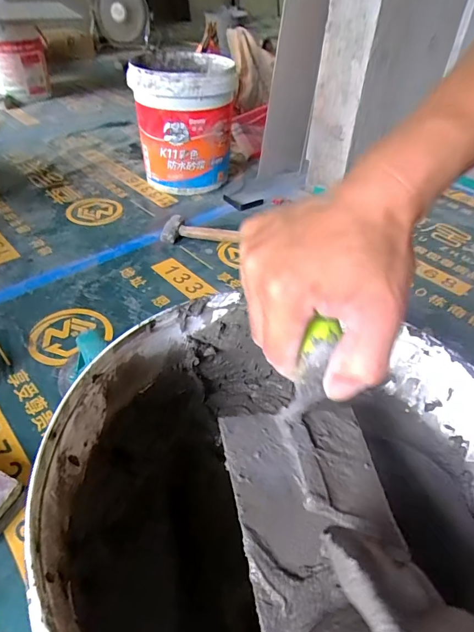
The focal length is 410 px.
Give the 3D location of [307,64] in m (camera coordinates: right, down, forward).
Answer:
(0.188, -0.674, 1.107)

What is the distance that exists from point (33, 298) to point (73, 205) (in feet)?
1.307

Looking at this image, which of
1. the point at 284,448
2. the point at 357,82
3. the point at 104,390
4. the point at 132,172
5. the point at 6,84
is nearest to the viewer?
the point at 284,448

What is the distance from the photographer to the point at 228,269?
1019mm

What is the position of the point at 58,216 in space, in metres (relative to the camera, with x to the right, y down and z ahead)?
(-0.492, -0.274, 1.122)

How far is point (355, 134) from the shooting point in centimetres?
111.7

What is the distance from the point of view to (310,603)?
20.5 cm

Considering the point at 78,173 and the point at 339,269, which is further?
the point at 78,173

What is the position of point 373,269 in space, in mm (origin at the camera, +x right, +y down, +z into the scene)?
(66, -22, 198)

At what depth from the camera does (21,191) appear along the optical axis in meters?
1.213

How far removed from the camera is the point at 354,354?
19.8 centimetres

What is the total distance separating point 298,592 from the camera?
0.683ft

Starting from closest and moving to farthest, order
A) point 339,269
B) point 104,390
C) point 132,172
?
1. point 339,269
2. point 104,390
3. point 132,172

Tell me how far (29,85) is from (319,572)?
2.090 meters

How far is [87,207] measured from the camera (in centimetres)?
116.9

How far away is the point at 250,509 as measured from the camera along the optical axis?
0.229 meters

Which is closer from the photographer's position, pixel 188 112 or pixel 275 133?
pixel 188 112

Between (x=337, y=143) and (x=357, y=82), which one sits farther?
(x=337, y=143)

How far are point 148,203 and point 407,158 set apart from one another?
3.604ft

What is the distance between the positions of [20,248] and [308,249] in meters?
1.003

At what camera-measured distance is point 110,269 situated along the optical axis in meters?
0.972

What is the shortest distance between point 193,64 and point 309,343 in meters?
1.256

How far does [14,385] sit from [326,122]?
1.120 m
